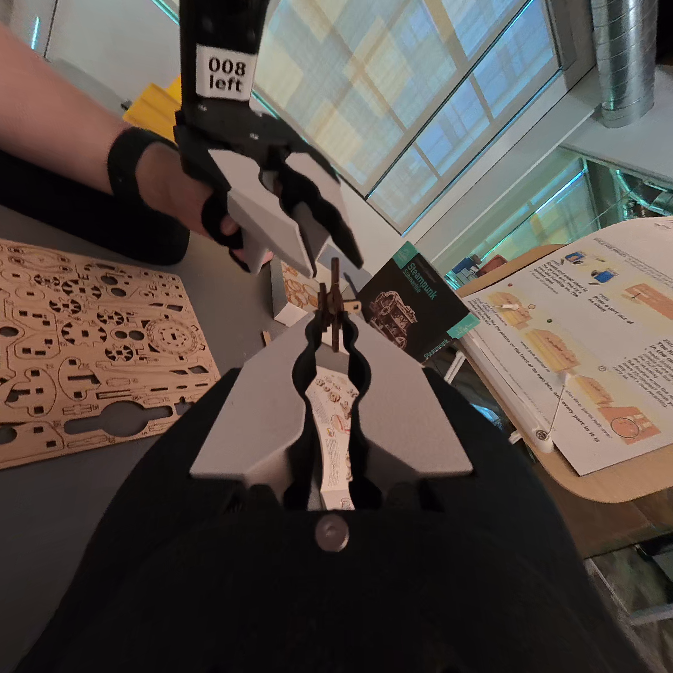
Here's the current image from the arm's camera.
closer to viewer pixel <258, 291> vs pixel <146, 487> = pixel <146, 487>
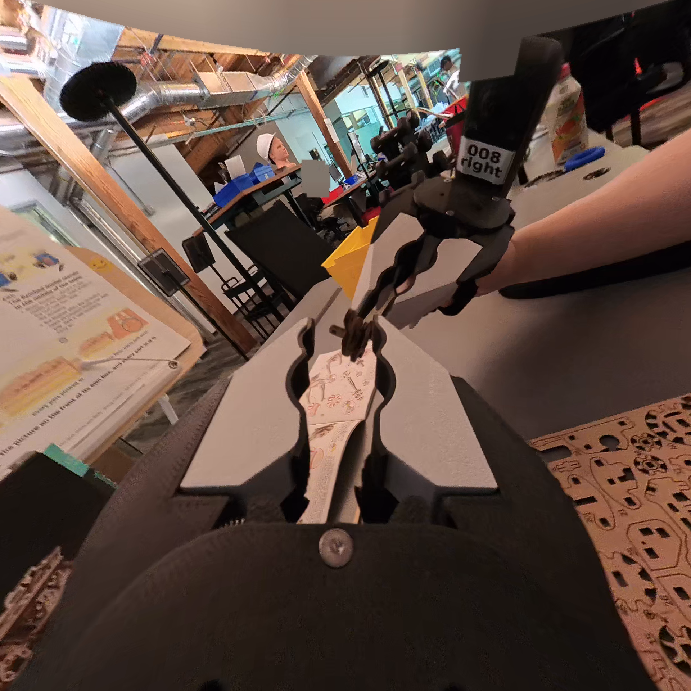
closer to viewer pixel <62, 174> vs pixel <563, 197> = pixel <563, 197>
